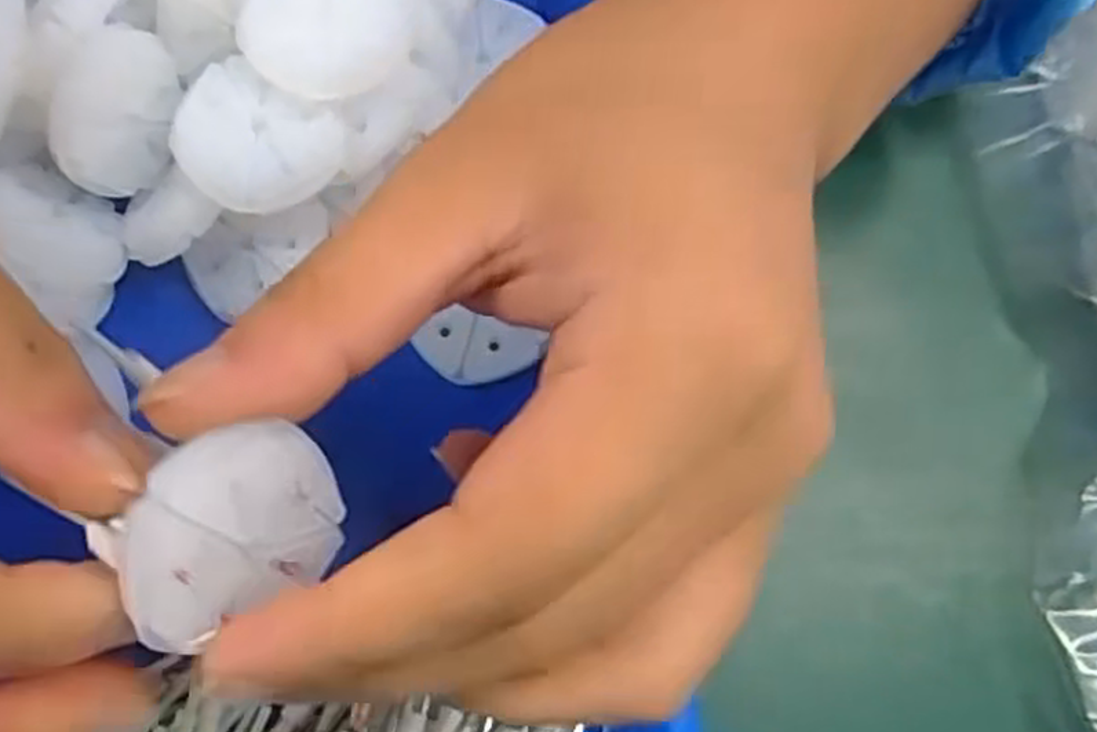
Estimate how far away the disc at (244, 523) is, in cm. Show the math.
Edges: (121, 591), (331, 465)
Actual size ≈ 3.7 cm
Size in pixels = sqrt((331 - 121)^2 + (591 - 465)^2) = 245 px
Focal length ≈ 1030 px
Depth = focal length * actual size / size in pixels = 1030 * 3.7 / 245 = 15.6 cm
